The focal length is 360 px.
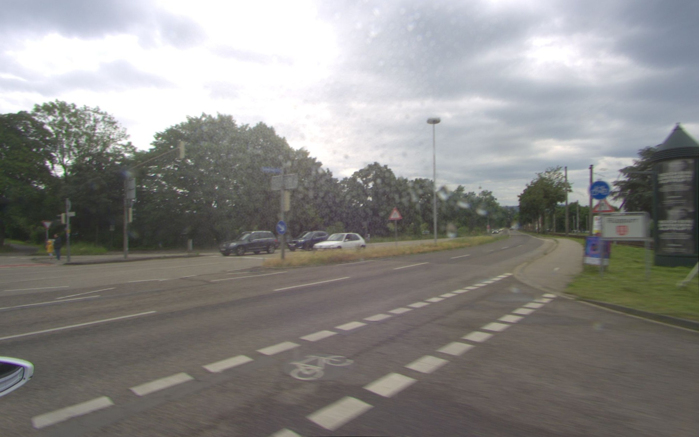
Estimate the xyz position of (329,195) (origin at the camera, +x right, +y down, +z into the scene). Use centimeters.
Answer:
(-263, -364, 4609)

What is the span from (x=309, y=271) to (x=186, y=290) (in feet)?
15.1

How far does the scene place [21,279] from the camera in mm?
11150

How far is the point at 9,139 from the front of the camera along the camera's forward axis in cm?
3364

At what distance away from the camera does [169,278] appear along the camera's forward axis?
10.9m

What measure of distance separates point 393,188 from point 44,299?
58.1m

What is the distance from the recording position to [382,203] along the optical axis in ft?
213

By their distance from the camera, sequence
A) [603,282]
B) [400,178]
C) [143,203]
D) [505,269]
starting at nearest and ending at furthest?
[603,282] < [505,269] < [143,203] < [400,178]

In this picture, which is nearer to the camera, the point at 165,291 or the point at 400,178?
the point at 165,291

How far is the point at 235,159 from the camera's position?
120ft

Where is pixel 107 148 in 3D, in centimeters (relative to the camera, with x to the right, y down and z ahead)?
(-2615, -791, 3854)

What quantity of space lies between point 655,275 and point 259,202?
33.5m

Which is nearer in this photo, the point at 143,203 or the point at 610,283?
the point at 610,283

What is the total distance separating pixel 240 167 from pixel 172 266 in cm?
2275

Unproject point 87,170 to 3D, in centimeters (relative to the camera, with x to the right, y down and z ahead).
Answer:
(-2584, -517, 3523)

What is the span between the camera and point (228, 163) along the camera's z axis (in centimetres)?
3693

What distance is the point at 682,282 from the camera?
8.63 metres

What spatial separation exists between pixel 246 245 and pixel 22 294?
16.8 metres

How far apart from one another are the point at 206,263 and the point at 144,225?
28922 mm

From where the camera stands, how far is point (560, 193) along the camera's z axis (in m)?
65.5

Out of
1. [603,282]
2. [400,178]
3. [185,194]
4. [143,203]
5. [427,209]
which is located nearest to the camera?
[603,282]

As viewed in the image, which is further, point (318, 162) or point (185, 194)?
point (318, 162)

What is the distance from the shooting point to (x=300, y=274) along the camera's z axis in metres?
11.7
